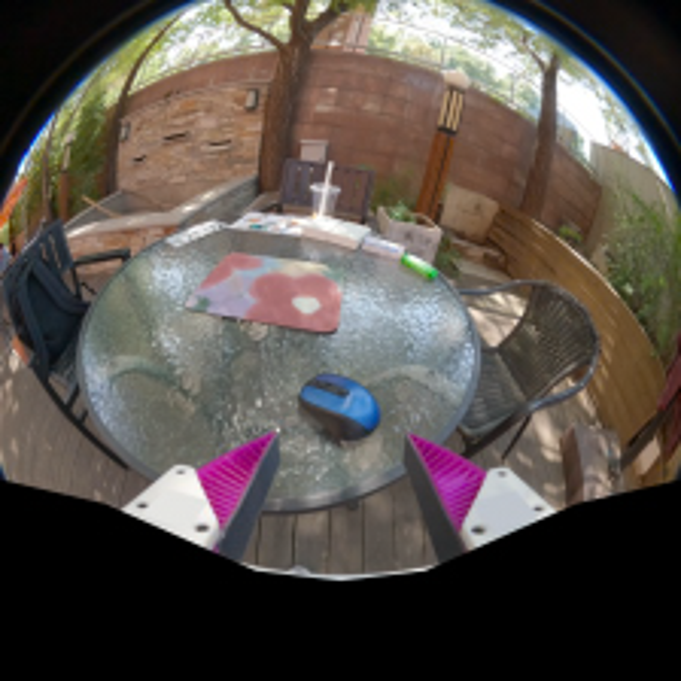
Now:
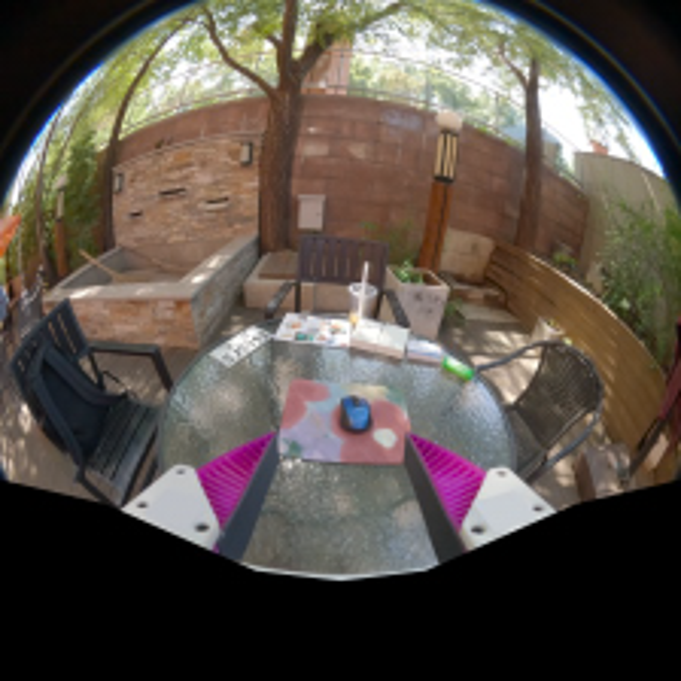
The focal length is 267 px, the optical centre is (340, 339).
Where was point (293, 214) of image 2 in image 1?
[294, 157]
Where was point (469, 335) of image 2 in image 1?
[462, 287]
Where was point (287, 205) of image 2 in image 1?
[289, 148]
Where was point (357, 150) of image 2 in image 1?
[364, 102]
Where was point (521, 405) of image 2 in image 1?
[504, 349]
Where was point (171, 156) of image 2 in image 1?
[178, 104]
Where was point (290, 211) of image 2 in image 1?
[291, 154]
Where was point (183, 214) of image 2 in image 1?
[186, 156]
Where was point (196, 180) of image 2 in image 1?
[200, 125]
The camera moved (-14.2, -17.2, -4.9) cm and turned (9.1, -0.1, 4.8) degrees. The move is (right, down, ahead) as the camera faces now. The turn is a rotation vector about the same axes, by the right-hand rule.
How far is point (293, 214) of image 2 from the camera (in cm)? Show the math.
Same point in image 1: (294, 157)
Lens distortion: too large to triangulate
Depth by eye ≈ 313.6 cm
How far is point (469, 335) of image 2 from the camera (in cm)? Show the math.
Same point in image 1: (462, 287)
Lens distortion: too large to triangulate
Depth by eye ≈ 235.5 cm
